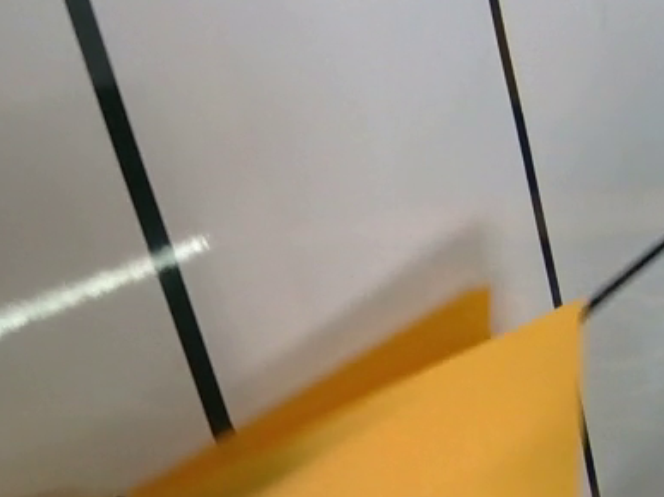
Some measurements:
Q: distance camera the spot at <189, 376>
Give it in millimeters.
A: 101 mm
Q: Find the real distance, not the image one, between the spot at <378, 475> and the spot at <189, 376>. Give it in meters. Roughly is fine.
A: 0.04 m
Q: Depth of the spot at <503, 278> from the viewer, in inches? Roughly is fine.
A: 6 in
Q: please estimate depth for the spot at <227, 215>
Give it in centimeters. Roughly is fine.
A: 11 cm
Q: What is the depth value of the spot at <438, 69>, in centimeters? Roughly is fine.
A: 14 cm
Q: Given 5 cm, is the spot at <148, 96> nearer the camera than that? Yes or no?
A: no
